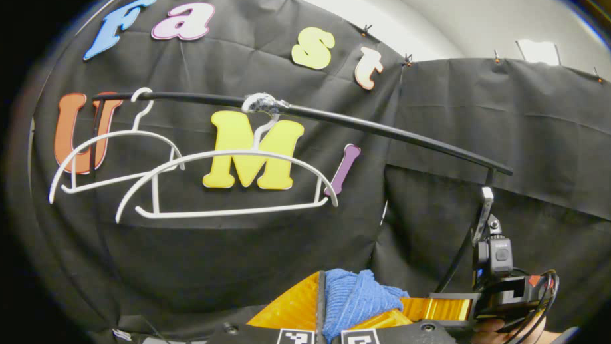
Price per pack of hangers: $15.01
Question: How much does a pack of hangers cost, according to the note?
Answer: A pack of hangers costs $15.01.

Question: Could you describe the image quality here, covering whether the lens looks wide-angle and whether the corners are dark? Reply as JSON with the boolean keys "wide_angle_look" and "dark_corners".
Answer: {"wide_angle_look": true, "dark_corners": true}

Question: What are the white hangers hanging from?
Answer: A black rod

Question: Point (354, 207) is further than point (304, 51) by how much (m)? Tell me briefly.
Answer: 0.220 m, approximately.

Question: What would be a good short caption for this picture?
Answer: Empty hangers before a letter-decorated black curtain

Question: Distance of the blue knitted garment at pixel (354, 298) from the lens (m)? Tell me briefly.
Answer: Close to 0.086 m.

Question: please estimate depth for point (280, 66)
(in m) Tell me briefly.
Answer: Maybe 0.684 m.

